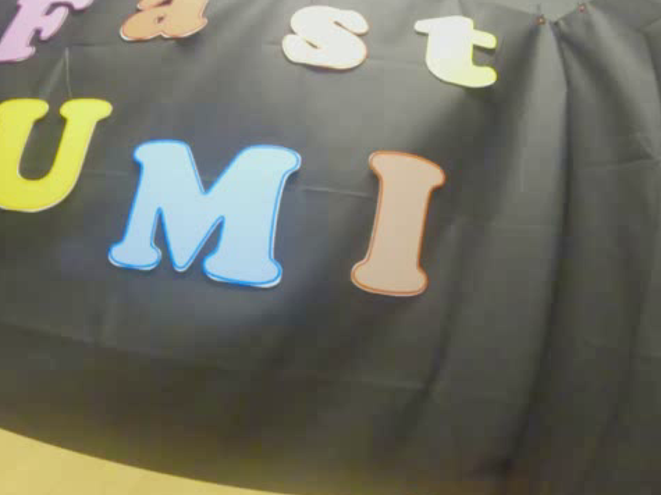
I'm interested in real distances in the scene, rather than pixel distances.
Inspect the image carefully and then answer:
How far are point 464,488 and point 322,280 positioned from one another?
0.56m

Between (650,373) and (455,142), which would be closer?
(650,373)

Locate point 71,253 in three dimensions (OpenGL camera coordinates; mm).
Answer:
(-498, 0, -749)

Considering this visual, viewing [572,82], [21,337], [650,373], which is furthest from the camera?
[572,82]

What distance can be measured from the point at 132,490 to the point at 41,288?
48.4 cm

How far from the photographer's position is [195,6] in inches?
34.22

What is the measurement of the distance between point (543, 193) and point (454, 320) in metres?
0.35

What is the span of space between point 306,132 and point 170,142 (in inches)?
10.46

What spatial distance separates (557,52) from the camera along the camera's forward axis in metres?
0.92

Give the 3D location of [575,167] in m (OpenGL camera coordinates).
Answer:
(0.523, 0.209, -0.824)

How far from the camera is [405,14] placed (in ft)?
2.99

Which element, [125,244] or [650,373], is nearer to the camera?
[650,373]

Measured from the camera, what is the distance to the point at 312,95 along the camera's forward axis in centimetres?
84.4

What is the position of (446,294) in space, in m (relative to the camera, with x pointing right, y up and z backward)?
(0.218, -0.095, -0.804)

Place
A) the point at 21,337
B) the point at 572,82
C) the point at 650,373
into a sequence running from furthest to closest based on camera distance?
the point at 572,82
the point at 21,337
the point at 650,373

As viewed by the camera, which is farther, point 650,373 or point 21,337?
point 21,337

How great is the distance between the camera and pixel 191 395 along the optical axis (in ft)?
2.38

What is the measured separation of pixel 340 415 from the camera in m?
0.75

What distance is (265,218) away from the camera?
791mm

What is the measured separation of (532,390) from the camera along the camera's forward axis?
74.8 centimetres

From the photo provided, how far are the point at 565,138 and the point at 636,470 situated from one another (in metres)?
0.75

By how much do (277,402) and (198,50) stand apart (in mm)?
842

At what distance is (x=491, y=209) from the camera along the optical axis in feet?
2.73
